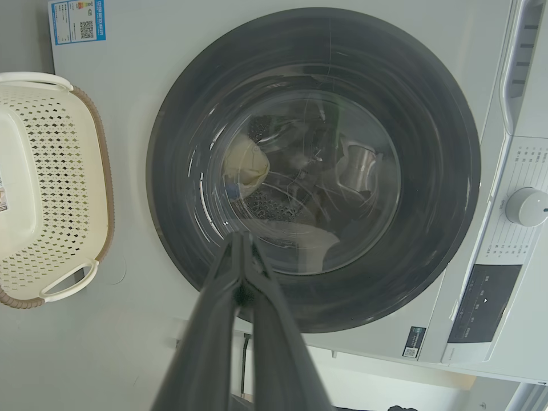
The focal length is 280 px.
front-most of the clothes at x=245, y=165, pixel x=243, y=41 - pixel x=243, y=41
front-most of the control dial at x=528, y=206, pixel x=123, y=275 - the control dial at x=528, y=206
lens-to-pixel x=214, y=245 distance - 47.3 cm
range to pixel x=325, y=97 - 42.1 cm
